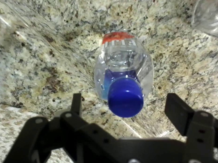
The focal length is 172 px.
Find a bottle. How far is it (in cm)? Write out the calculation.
Position in the image: (122, 61)
Opposite edges: (95, 66), (152, 82)
Apparent size = √((152 - 95)² + (82 - 66)²) = 59 px
Physical size ≈ 6.8 cm
Depth = focal length × physical size / apparent size = 172 × 6.8 / 59 = 19.8 cm
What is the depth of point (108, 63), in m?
0.19
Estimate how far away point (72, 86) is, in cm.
21.5
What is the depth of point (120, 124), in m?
0.23
